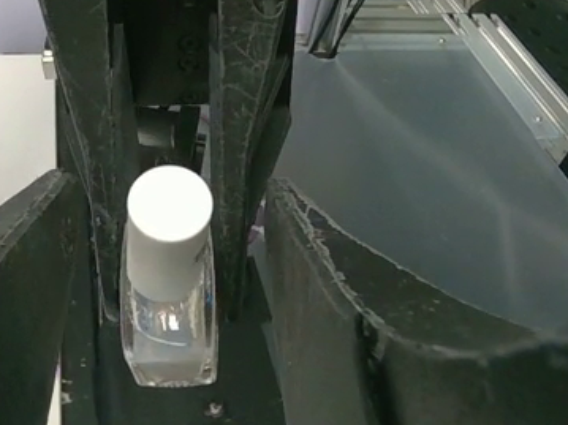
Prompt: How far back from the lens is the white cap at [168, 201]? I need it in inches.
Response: Looks like 5 in.

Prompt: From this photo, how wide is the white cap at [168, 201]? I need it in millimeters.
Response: Around 15 mm across.

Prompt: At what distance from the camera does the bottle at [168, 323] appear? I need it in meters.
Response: Approximately 0.14 m.

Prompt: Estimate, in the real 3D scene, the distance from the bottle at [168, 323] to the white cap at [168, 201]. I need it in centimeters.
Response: About 4 cm, straight-line.

